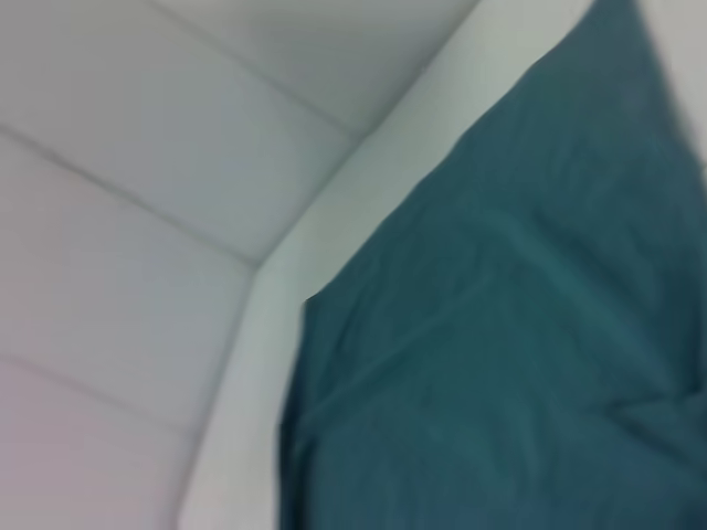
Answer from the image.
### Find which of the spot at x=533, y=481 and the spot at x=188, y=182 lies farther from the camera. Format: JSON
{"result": "spot at x=188, y=182"}

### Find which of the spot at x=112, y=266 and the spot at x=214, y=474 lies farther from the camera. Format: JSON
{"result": "spot at x=112, y=266"}

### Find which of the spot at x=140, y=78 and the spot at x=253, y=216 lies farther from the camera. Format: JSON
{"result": "spot at x=253, y=216"}

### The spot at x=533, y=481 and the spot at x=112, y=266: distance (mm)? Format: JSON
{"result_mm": 934}

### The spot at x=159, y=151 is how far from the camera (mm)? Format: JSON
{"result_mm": 1111}

